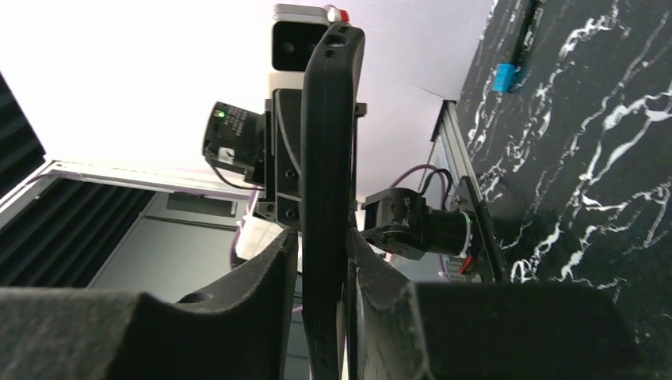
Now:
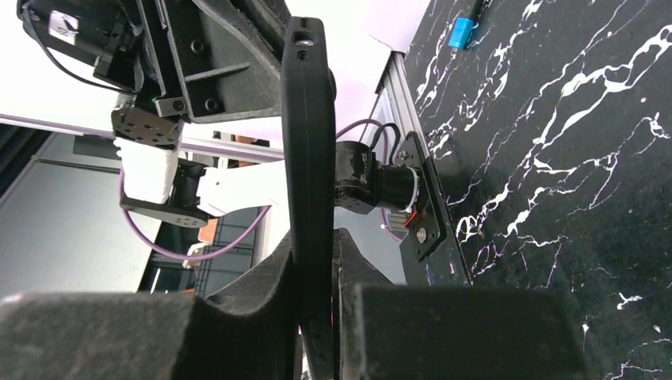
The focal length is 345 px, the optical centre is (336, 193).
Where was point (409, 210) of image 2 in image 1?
[463, 255]
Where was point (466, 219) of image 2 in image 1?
[520, 263]
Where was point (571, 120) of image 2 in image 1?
[616, 154]
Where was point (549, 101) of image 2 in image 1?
[592, 136]
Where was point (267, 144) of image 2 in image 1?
hidden
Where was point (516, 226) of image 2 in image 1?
[570, 268]
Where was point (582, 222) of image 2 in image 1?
[639, 262]
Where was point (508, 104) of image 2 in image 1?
[553, 142]
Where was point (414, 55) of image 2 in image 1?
[464, 102]
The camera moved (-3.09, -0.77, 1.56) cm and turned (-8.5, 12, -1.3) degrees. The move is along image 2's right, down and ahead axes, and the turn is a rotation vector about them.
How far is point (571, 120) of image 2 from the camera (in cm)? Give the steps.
In image 1: (616, 154)
Lens distortion: small
With the camera's turn undone = (616, 154) rotated by (8.5, -12, 1.3) degrees = (518, 114)
Parallax in x = 518 - 571 = -53 px
Pixels from centre = 518 - 336 = 182 px
Depth = (focal length * move right - pixels from centre * move ahead) / parallax = (345 * (-3.09) - 182 * 1.56) / (-53) = (-1066.05 - 283.92) / (-53) = -1349.97 / (-53) = 25.5 cm
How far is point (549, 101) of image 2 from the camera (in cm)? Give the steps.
In image 1: (592, 136)
Lens distortion: small
With the camera's turn undone = (592, 136) rotated by (8.5, -12, 1.3) degrees = (501, 96)
Parallax in x = 501 - 549 = -48 px
Pixels from centre = 501 - 336 = 165 px
Depth = (focal length * move right - pixels from centre * move ahead) / parallax = (345 * (-3.09) - 165 * 1.56) / (-48) = (-1066.05 - 257.4) / (-48) = -1323.45 / (-48) = 27.6 cm
